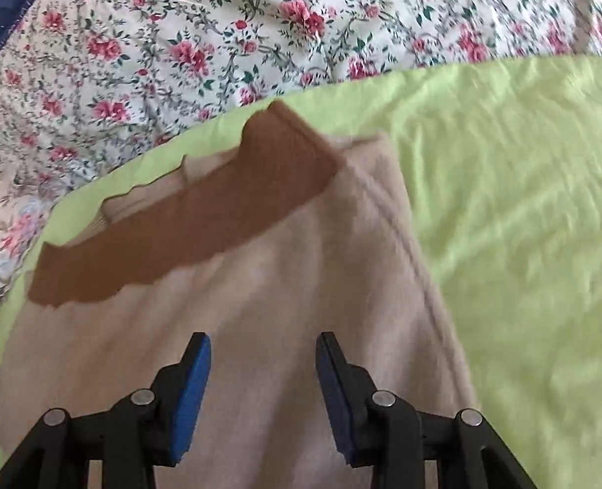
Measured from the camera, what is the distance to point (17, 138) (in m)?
0.364

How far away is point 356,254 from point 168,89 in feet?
1.084

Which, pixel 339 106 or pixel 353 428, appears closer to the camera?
pixel 353 428

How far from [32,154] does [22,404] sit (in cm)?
46.1

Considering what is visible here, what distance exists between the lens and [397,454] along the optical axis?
56 mm

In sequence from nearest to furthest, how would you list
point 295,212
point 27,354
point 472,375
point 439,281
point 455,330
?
point 472,375 < point 455,330 < point 439,281 < point 295,212 < point 27,354

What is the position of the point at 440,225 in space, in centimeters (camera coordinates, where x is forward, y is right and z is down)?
(18.4, 9.1, -1.3)

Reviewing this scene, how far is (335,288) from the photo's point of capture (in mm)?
164

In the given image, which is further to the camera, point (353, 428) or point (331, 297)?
point (331, 297)

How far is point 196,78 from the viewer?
318mm

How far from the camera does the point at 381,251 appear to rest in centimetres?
15.8

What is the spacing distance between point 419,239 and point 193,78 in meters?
0.313

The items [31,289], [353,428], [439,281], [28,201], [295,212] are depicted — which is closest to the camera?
[353,428]

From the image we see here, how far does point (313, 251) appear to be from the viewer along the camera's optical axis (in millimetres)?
187

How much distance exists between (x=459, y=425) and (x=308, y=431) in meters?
0.083

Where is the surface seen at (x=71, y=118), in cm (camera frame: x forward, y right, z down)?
(32.6, -32.6, -19.5)

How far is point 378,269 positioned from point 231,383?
9.9 cm

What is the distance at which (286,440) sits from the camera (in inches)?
5.02

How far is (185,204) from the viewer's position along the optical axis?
247 mm

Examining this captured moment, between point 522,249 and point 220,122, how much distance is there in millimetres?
339

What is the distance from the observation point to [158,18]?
0.256 meters

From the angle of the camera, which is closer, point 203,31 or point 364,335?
point 364,335

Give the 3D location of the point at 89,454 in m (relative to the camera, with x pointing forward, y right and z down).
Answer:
(0.053, -0.056, 0.058)
